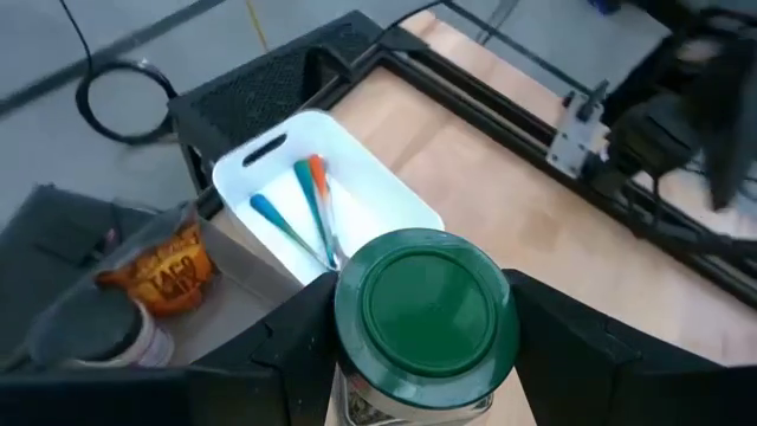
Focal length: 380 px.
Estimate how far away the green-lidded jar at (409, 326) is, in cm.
8.9
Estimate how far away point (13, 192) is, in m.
1.150
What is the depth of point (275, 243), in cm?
40.0
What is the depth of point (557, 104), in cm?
63.1
